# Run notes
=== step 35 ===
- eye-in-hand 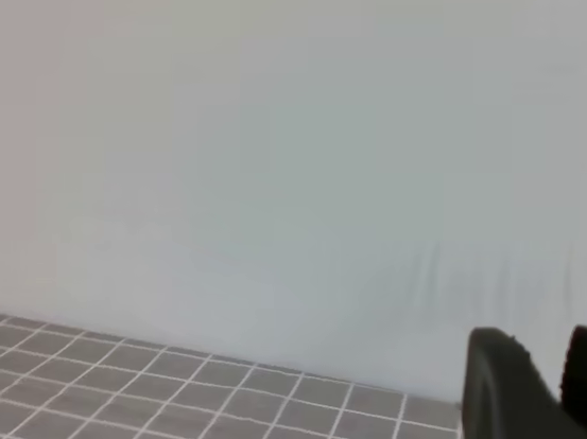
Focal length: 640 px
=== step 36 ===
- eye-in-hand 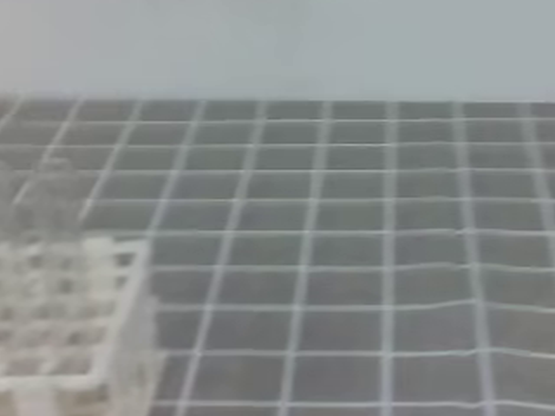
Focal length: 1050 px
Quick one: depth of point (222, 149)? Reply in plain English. The depth is 72.5 cm.
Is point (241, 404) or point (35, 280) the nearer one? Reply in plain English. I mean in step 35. It's point (241, 404).
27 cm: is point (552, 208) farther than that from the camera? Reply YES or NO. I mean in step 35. YES
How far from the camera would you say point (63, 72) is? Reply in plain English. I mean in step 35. 59.4 cm from the camera.
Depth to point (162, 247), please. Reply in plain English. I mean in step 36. Looks like 61.5 cm.
